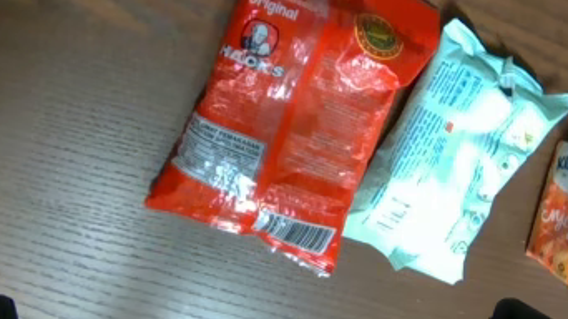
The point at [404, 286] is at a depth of 34 centimeters.
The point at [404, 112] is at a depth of 29 centimeters.
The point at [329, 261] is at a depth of 30 centimeters.
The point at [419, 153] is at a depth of 29 centimeters.
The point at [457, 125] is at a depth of 29 centimeters.
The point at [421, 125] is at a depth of 29 centimeters.
